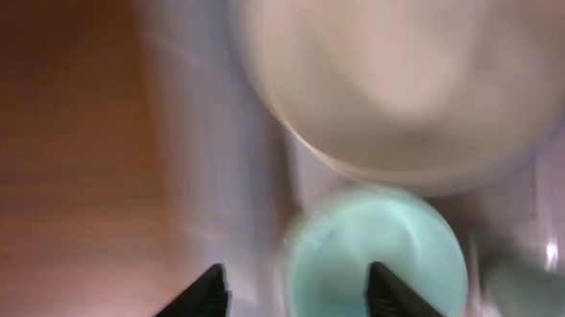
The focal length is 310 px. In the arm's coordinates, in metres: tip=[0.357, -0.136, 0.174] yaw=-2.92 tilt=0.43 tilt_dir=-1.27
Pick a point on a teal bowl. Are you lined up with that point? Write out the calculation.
Teal bowl: at (377, 224)
Spot straight below the gripper: (305, 202)
Offset right in the picture ≈ 0.051 m
Offset up in the picture ≈ -0.009 m
Picture right, in the arm's axes = (cos(yaw), sin(yaw)) = (cos(-2.92), sin(-2.92)) = (-0.976, -0.220)
Picture up, in the arm's axes = (-sin(yaw), cos(yaw)) = (0.220, -0.976)
Move = offset right × picture right + offset up × picture up = 0.051 × (-0.976, -0.220) + (-0.009) × (0.220, -0.976) = (-0.052, -0.002) m
Target = tip + move = (0.357, -0.136) + (-0.052, -0.002) = (0.305, -0.138) m
Distance to move = √((-0.052)² + (-0.002)²) = 0.052 m
Lined up (within 0.02 m)? 0.052 ≥ 0.02, so no
